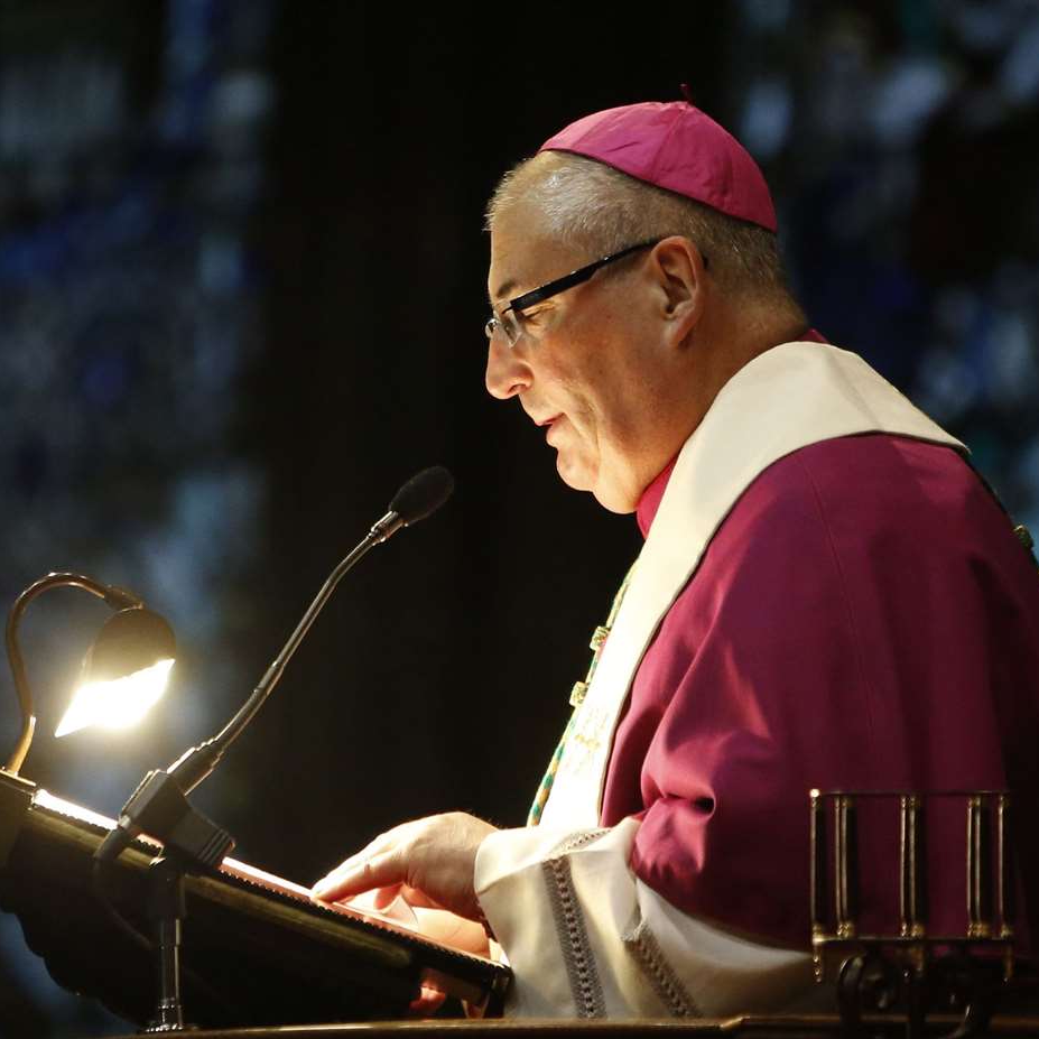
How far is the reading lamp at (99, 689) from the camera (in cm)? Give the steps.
Endpoints: (21, 591), (21, 773)
Real size ≈ 20.8 cm
Apparent size = 773 - 591 = 182 px
Focal length ≈ 5480 px
Distance = focal length × real size / apparent size = 5480 × 20.8 / 182 = 626.3 cm
